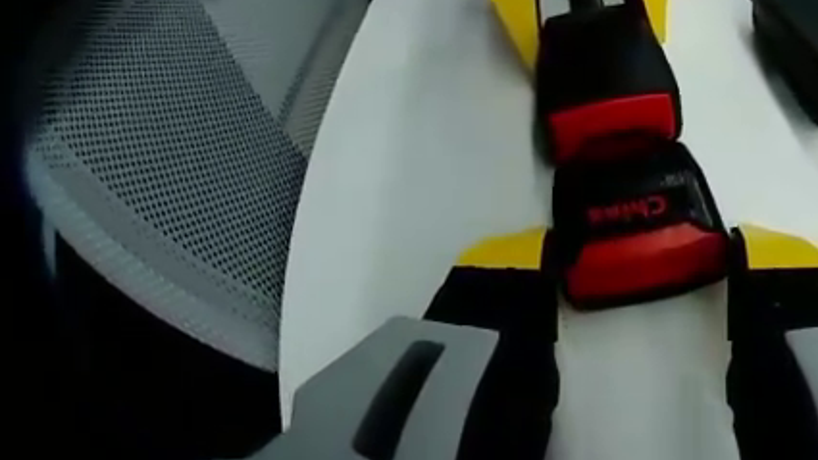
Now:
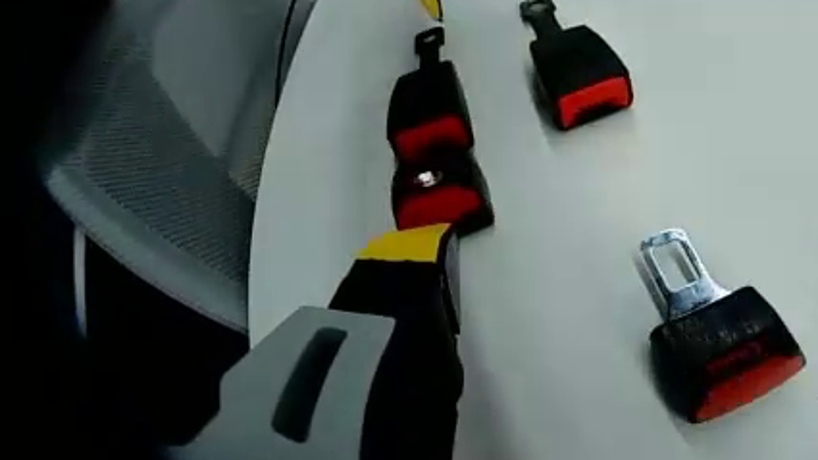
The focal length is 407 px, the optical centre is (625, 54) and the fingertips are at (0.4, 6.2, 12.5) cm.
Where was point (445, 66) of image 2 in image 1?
[625, 15]
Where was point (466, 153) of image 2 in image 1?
[679, 146]
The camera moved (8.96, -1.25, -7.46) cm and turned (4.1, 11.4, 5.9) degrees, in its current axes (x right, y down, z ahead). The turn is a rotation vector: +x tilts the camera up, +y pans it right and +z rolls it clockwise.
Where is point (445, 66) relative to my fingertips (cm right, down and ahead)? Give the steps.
Match in image 1: (625, 15)
Lens distortion: too large to triangulate
Depth by eye ≈ 26.1 cm
Right of the camera ≈ -12.4 cm
Down from the camera ≈ 0.8 cm
Offset = (right, down, depth) - fingertips = (-12.4, 0.8, 26.1) - (0.4, 6.2, 12.5) = (-12.8, -5.4, 13.6) cm
Would the fingertips close on that exact spot? no
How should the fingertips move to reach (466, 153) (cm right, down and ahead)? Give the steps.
Match in image 1: (679, 146)
Lens distortion: too large to triangulate
Depth by eye ≈ 20.9 cm
Right of the camera ≈ -8.8 cm
Down from the camera ≈ 5.5 cm
Offset = (right, down, depth) - fingertips = (-8.8, 5.5, 20.9) - (0.4, 6.2, 12.5) = (-9.2, -0.7, 8.4) cm
Would the fingertips close on that exact spot? no
